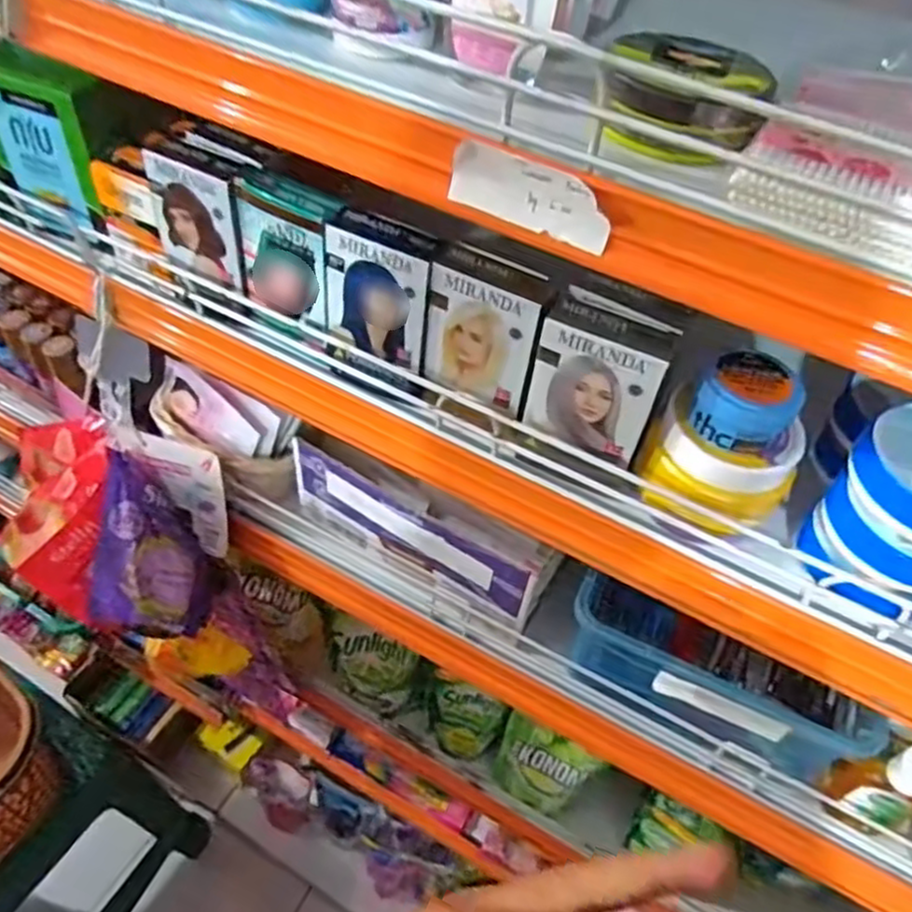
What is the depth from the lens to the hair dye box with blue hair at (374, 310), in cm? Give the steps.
Edges: (384, 218), (361, 372)
Actual span across the view: about 9.7 cm
Apparent span = sqrt((384 - 361)^2 + (372 - 218)^2) = 156 px
Focal length: about 720 px
Distance from the camera = focal length * actual span / apparent span = 720 * 9.7 / 156 = 44.8 cm
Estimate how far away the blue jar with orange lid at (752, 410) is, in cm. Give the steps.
Edges: (775, 357), (715, 449)
Actual span across the view: about 5.9 cm
Apparent span = sqrt((775 - 715)^2 + (449 - 357)^2) = 110 px
Distance from the camera = focal length * actual span / apparent span = 720 * 5.9 / 110 = 38.6 cm
